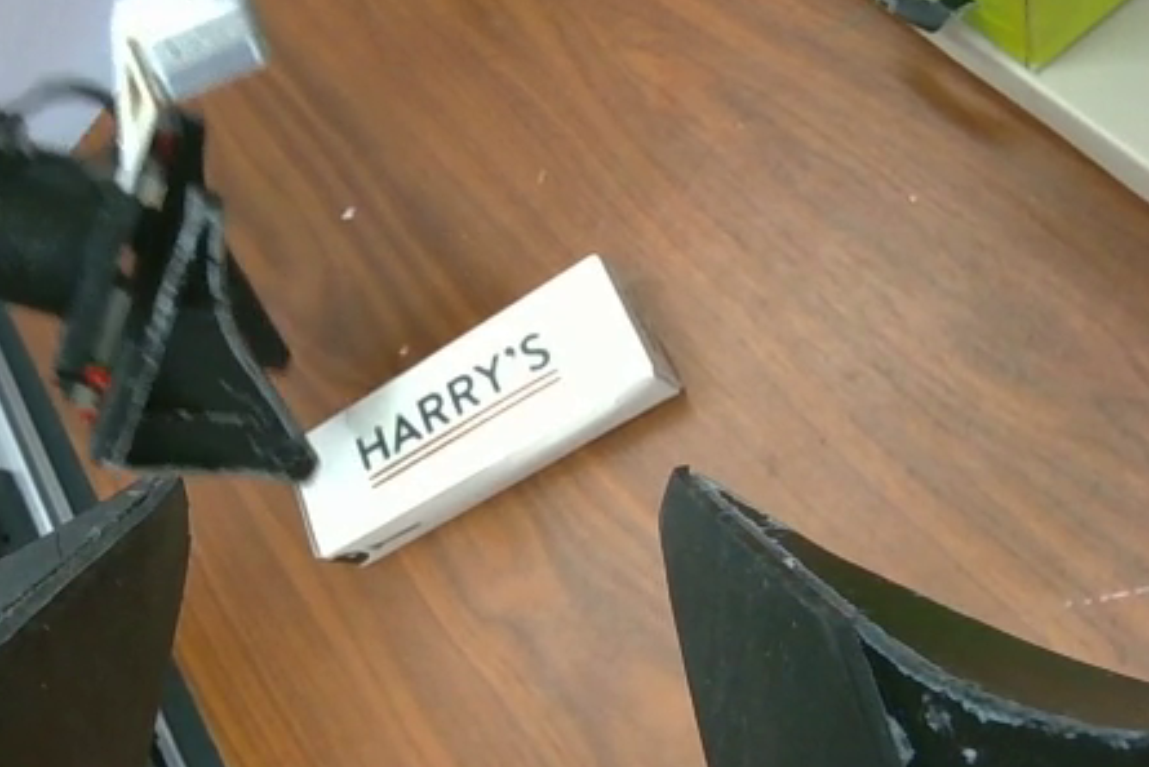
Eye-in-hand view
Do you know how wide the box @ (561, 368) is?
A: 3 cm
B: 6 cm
B: 6 cm
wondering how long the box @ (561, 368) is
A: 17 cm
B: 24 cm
A: 17 cm
